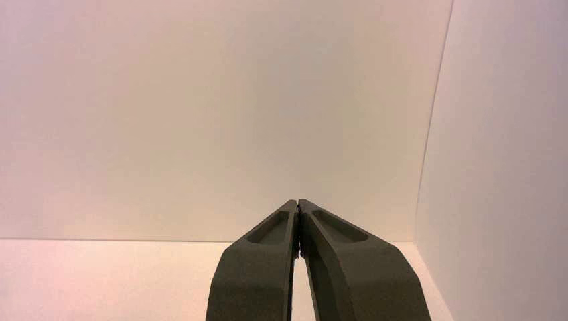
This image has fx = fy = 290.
Who's farther from the camera here, the point at (374, 222) or the point at (343, 39)?
=> point at (374, 222)
Checking: how far is the point at (482, 130) from my camera right now, in centimeters? Just the number.
=> 40
Camera distance of the point at (181, 132), in centimeters? Just the number.
=> 55
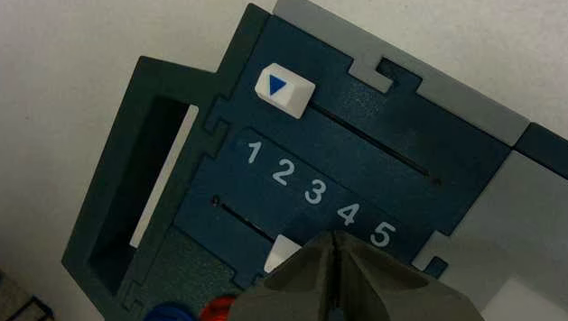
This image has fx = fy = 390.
Who's farther from the camera here, the point at (460, 188) or the point at (492, 41)?
=> point at (492, 41)
Checking: how far is the point at (554, 75) from my camera right now, in centimeters? Just the number.
=> 18
Camera distance of the point at (560, 298), in centimeters? Just the number.
=> 12
